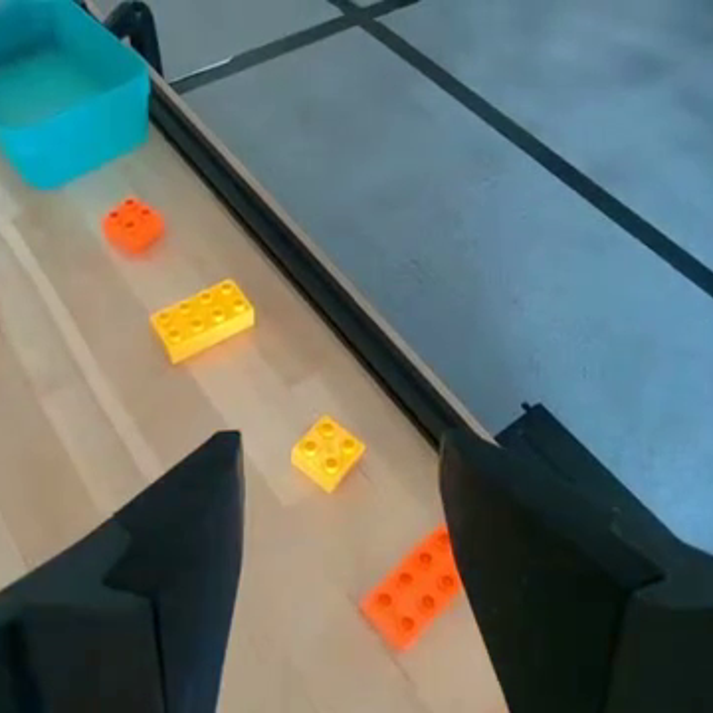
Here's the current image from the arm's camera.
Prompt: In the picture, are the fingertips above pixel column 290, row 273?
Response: no

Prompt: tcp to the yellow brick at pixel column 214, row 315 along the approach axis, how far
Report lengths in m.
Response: 0.330

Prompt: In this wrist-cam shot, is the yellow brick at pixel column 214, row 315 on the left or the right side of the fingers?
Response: left

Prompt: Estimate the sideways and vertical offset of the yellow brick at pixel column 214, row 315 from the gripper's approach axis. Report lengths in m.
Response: 0.065 left and 0.074 down

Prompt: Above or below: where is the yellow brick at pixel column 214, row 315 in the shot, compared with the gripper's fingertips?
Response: above

